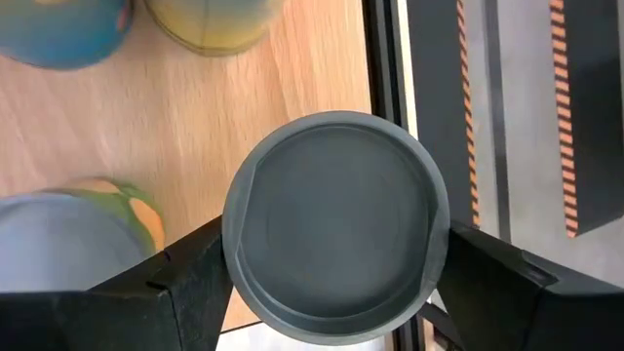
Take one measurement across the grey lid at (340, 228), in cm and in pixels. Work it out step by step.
Actual size ≈ 6.3 cm
Endpoints: (223, 228), (448, 228)
Size in the image = 448 − 223 = 225 px
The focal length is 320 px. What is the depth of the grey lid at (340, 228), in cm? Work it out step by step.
Depth = focal length × actual size ÷ size in the image = 320 × 6.3 ÷ 225 = 9.0 cm
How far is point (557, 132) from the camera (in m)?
1.531
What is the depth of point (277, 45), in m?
0.184
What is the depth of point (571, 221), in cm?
162.8
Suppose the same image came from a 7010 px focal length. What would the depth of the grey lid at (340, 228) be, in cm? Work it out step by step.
Depth = focal length × actual size ÷ size in the image = 7010 × 6.3 ÷ 225 = 196.3 cm
